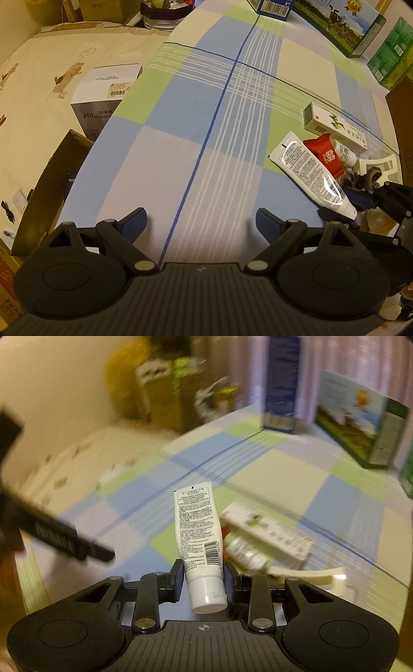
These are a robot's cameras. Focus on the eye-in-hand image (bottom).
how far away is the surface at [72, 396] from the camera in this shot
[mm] 1080 mm
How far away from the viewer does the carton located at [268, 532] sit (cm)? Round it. 23 cm
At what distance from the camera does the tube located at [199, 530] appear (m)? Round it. 0.16 m
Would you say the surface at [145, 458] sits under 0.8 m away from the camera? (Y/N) Y
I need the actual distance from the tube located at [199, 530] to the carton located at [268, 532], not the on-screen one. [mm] 108 mm
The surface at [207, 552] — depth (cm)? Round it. 15 cm
